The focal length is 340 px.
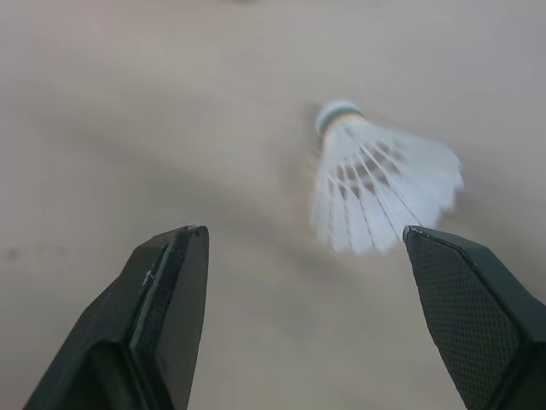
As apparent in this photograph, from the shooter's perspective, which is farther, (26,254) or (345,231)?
(345,231)

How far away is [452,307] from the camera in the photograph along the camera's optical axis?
0.074 m

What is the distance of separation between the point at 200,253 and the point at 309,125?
0.123 metres

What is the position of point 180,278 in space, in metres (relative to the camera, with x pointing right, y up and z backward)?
(-0.019, -0.015, -0.070)

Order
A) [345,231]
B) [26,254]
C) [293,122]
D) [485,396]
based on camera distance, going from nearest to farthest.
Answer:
[485,396] → [26,254] → [345,231] → [293,122]

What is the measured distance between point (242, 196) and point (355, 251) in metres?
0.055

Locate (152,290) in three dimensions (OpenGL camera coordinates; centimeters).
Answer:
(-2.3, -1.6, -6.2)

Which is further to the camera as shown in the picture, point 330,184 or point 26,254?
point 330,184

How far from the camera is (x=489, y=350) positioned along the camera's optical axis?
6.2 centimetres

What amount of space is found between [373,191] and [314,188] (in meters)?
0.028

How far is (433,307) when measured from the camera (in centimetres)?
8.3

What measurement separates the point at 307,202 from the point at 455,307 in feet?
0.305

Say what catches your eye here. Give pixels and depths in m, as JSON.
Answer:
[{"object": "shuttlecock", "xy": [380, 189], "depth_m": 0.160}]

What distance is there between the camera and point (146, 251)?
7.2cm

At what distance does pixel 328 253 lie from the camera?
14.2 cm

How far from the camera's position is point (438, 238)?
8.4cm

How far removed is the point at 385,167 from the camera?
0.534 ft

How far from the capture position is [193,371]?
7.2 centimetres
